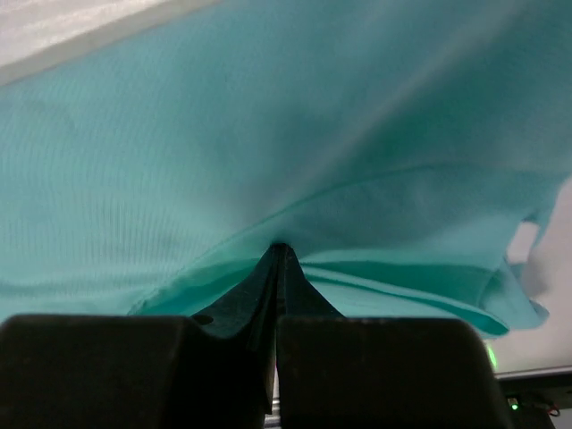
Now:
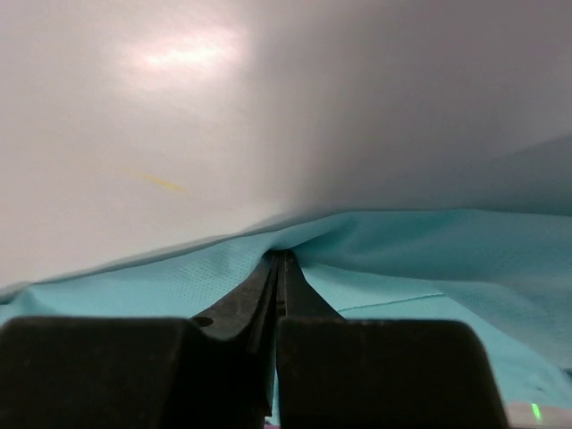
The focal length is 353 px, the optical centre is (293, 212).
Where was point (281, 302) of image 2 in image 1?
on the gripper
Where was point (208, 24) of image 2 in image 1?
out of view
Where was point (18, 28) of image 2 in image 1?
out of view
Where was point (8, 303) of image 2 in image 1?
out of view
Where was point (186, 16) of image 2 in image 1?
out of view
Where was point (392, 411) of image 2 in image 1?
on the gripper
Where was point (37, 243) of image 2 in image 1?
out of view
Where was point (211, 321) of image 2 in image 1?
on the gripper
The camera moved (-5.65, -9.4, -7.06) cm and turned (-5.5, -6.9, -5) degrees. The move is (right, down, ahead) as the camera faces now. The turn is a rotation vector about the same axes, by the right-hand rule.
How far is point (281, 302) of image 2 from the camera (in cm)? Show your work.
Same point in image 1: it moves with the camera, so can't triangulate
Depth by eye ~ 9.1 cm
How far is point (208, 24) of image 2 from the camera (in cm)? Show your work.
Same point in image 1: out of view, so can't triangulate
Depth by eye ~ 8.0 cm
